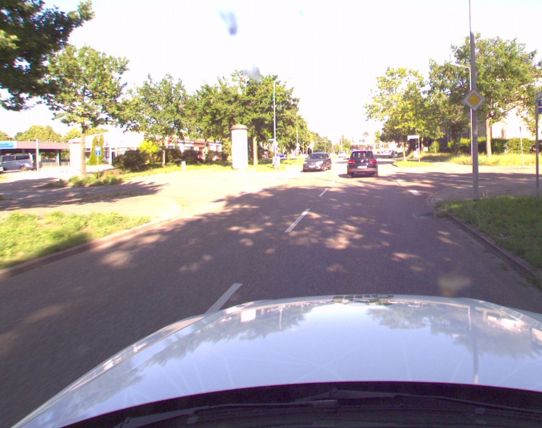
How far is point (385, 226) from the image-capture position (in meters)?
7.72

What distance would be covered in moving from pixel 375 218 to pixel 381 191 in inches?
230

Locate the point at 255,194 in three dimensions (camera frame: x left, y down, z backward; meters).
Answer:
(0.52, -0.81, -16.10)

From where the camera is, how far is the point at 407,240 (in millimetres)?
6399

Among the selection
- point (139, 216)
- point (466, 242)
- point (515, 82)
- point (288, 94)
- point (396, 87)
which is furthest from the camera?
point (288, 94)

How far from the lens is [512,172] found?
67.1 ft

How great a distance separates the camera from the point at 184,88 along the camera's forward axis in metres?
39.4

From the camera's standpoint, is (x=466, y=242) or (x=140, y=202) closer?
(x=466, y=242)

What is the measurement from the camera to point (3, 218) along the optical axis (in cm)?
1198

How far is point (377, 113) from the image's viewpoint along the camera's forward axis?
129 ft

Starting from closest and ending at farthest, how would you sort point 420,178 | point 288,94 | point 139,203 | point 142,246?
point 142,246 → point 139,203 → point 420,178 → point 288,94

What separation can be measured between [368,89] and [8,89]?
3442 cm

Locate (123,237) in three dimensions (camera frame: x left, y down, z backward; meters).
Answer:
(2.91, 0.41, -8.96)

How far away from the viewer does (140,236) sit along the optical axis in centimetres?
889

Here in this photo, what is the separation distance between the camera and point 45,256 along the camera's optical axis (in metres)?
7.23

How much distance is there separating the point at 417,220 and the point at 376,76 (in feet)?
116

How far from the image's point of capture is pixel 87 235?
8563 millimetres

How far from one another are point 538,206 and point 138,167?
119ft

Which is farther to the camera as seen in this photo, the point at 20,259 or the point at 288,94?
the point at 288,94

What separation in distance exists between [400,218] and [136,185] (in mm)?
22858

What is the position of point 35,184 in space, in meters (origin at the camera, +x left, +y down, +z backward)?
(16.64, -2.45, -32.54)

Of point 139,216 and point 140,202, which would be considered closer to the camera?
point 139,216

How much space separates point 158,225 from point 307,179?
1376cm
